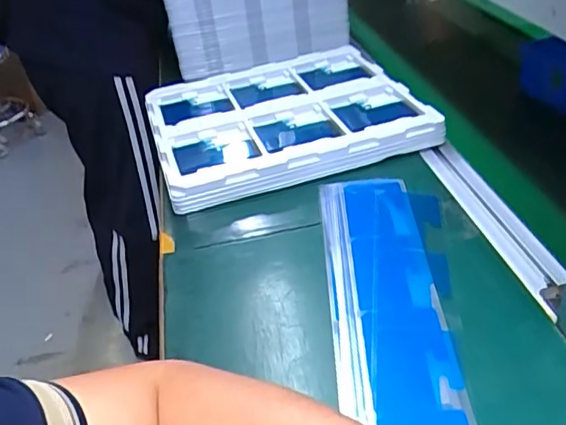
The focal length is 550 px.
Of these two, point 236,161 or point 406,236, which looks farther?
point 236,161

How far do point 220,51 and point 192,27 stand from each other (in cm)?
5.1

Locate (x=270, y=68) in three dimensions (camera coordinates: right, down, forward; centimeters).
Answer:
(-1.7, -19.6, 74.7)

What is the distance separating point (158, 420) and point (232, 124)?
0.419m

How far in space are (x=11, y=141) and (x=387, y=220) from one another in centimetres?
237.0

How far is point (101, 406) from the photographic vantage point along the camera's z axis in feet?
0.952

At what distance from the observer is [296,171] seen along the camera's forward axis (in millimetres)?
584

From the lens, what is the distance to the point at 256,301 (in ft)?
1.521

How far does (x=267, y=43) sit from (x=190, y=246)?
1.233 feet

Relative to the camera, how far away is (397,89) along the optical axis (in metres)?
0.667

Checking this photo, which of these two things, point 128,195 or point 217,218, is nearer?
point 217,218

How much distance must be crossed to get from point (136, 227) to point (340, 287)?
2.879 ft

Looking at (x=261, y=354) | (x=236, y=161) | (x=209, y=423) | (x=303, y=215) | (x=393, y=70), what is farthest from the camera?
(x=393, y=70)

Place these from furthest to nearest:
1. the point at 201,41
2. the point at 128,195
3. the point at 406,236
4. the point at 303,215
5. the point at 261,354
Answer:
the point at 128,195 > the point at 201,41 > the point at 303,215 > the point at 406,236 > the point at 261,354

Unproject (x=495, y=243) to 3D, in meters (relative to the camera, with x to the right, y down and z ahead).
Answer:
(0.189, 0.027, 0.486)

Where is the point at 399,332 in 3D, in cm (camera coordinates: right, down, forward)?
(8.8, 9.1, 41.3)

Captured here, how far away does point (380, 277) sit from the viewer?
457mm

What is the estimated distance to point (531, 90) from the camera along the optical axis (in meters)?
0.687

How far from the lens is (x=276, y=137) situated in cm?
65.8

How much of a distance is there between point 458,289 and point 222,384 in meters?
0.221

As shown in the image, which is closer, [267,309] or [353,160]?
[267,309]

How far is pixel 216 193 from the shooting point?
1.883 feet

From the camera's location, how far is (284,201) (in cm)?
58.5
